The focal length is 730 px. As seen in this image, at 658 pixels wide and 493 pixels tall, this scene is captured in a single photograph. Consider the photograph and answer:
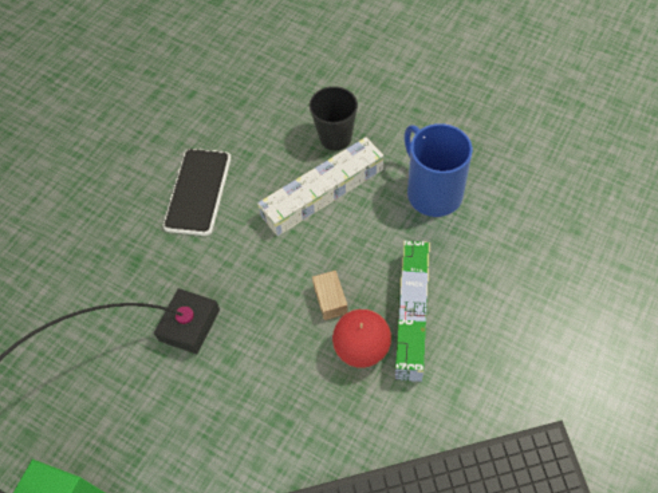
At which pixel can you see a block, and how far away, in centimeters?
(330, 295), 97.5 centimeters

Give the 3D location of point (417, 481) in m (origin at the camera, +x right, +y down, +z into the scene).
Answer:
(0.107, 0.283, 0.860)

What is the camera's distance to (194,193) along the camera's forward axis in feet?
3.586

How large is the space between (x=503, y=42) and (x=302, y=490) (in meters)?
0.804

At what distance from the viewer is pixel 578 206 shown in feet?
3.473

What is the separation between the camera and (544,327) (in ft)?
3.167

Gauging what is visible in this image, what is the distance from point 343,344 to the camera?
2.976 ft

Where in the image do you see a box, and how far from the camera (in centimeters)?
(320, 186), 105.3 centimeters

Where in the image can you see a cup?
(334, 110)

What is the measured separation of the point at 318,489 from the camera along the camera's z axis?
2.831 ft

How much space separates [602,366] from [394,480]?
0.317 meters

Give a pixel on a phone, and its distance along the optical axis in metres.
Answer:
[197, 192], 1.094 metres

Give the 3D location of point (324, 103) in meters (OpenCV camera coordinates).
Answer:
(-0.004, -0.214, 1.112)

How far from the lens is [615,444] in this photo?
0.881 m

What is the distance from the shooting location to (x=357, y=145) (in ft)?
3.566

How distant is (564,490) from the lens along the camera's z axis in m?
0.844
